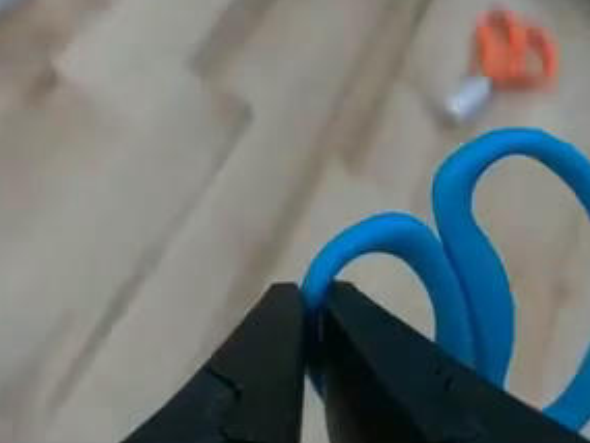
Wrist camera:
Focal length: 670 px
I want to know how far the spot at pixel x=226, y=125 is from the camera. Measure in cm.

The distance from the camera to the spot at pixel x=226, y=125 is 31.6 centimetres.

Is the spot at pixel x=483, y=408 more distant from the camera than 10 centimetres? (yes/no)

no

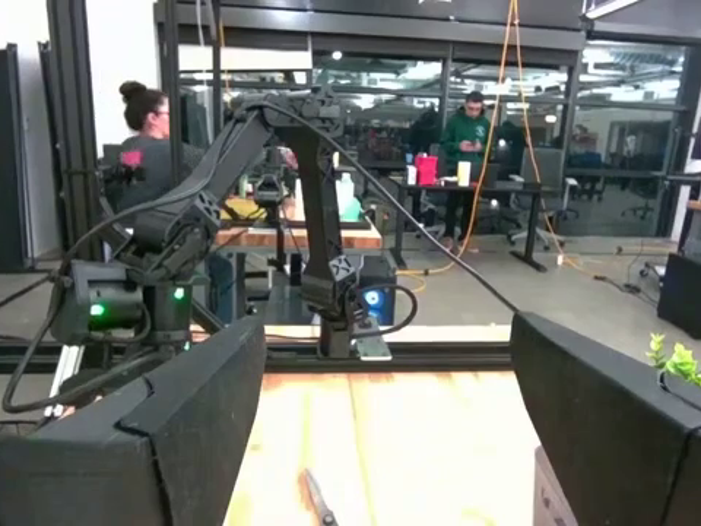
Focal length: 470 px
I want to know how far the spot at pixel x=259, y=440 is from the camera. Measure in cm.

The distance from the camera to the spot at pixel x=259, y=440 is 57.2 centimetres.

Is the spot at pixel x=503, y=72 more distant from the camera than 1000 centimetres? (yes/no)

no

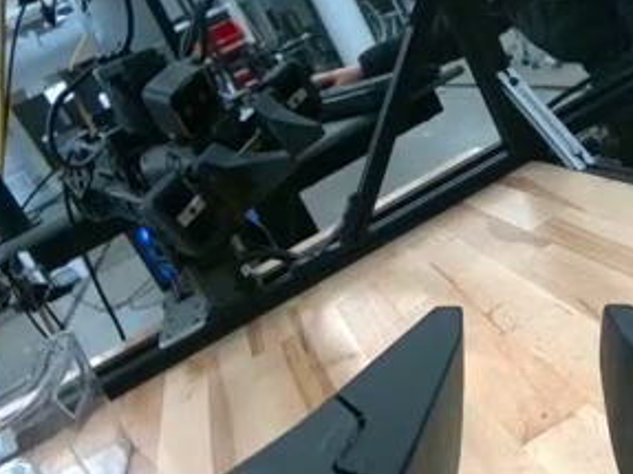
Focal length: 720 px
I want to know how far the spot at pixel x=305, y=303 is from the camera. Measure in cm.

The distance from the camera to the spot at pixel x=305, y=303 is 74.8 centimetres.

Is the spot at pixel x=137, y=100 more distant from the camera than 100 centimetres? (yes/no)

no

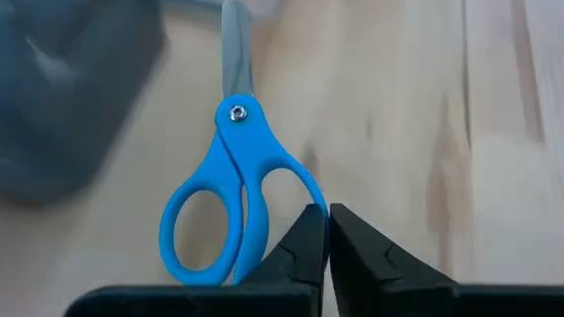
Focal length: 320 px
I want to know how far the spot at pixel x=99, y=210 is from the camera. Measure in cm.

The distance from the camera to the spot at pixel x=99, y=210 is 14.1 centimetres.

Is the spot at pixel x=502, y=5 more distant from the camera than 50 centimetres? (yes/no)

no

